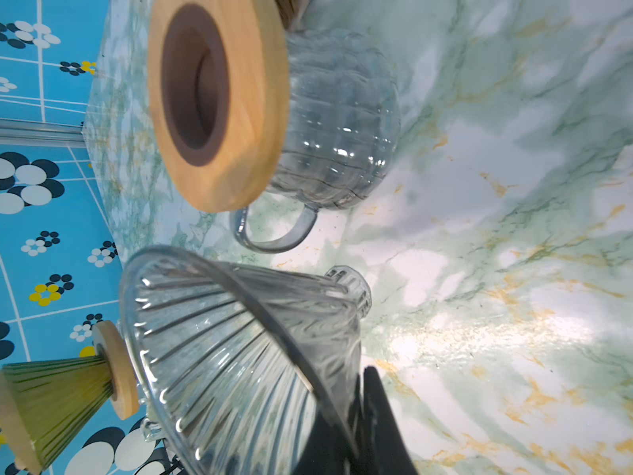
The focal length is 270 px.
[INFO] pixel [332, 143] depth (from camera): 13.9 centimetres.
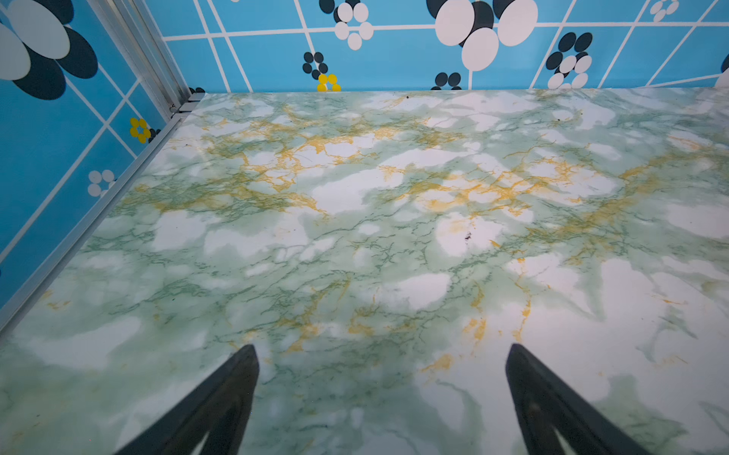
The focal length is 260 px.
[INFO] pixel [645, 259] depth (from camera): 20.5 centimetres.
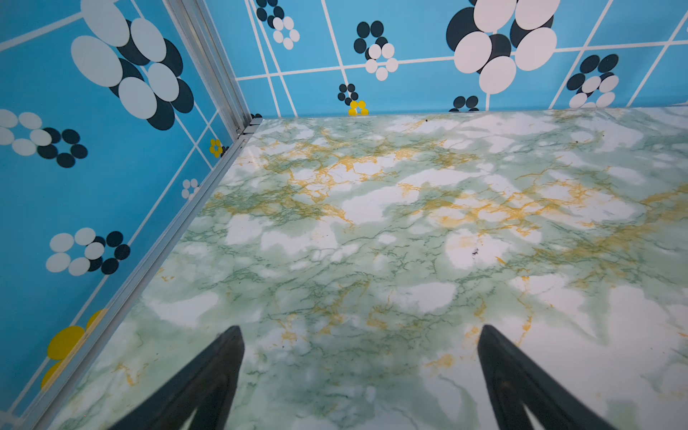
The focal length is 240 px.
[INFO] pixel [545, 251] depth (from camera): 22.5 centimetres.
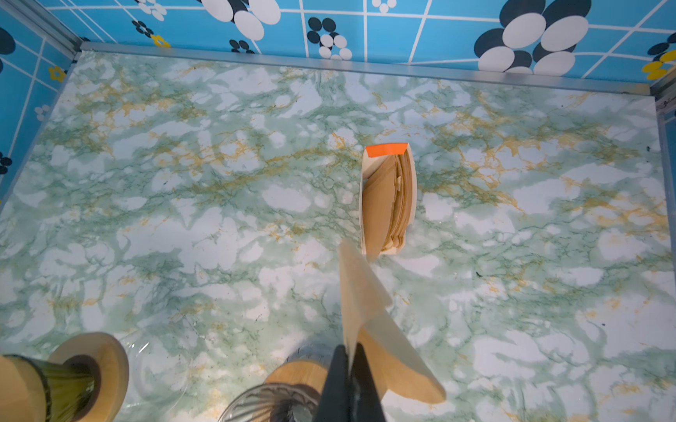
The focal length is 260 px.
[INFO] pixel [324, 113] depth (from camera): 46.8 centimetres.
